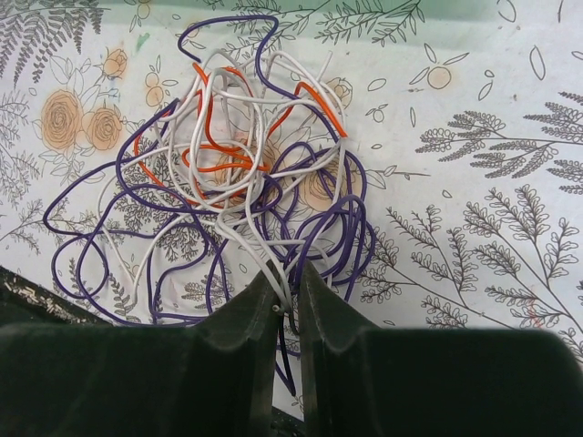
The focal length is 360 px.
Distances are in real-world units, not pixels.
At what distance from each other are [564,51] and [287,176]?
0.118 metres

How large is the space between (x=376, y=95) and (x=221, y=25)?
0.305 feet

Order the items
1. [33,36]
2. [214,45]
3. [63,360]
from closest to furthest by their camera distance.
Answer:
1. [63,360]
2. [214,45]
3. [33,36]

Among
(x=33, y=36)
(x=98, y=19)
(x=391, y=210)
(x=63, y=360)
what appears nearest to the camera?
(x=63, y=360)

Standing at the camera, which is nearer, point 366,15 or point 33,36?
point 366,15

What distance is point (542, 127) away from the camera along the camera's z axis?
134 mm

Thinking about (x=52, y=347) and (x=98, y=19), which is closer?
(x=52, y=347)

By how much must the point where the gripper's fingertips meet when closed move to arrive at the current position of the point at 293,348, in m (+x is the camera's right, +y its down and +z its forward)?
(0.002, 0.042, 0.023)

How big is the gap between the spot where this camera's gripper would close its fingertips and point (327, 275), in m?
0.022

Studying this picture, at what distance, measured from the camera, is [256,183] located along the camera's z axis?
0.171 metres

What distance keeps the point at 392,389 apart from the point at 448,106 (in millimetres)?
139

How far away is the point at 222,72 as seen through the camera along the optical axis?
17.2 cm

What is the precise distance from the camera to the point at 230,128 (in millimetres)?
185

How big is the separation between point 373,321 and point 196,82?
0.157 meters

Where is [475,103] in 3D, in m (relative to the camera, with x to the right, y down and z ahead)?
(0.074, -0.048, 0.143)

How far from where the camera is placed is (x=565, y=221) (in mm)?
132

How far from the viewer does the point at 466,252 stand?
145mm

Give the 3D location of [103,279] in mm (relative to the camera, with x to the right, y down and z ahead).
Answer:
(-117, 36, 220)

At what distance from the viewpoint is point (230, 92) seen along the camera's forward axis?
182 millimetres

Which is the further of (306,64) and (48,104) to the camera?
(48,104)

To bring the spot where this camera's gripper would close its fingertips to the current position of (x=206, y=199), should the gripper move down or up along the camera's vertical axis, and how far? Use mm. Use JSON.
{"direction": "up", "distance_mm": 30}

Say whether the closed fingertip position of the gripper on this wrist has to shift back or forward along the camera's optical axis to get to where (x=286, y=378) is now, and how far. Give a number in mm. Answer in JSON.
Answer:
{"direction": "forward", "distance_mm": 26}

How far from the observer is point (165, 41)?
0.659ft

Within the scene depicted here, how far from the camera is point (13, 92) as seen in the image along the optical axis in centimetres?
25.2

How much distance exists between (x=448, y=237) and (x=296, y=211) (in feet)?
0.223

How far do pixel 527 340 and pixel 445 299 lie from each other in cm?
12.4

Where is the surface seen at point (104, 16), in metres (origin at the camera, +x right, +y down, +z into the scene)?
(-0.116, -0.127, 0.218)
